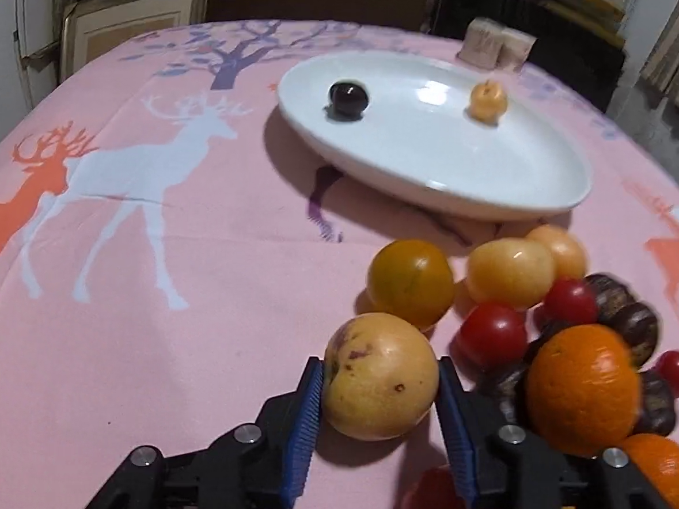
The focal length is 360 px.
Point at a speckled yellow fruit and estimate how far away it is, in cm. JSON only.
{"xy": [378, 362], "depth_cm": 10.0}
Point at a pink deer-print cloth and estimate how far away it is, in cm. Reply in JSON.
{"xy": [160, 284], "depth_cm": 13.8}
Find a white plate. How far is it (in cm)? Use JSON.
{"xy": [413, 146], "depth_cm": 25.1}
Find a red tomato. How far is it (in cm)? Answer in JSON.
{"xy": [490, 338], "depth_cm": 13.4}
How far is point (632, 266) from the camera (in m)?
0.230
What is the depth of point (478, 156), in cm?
26.4
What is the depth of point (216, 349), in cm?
12.6
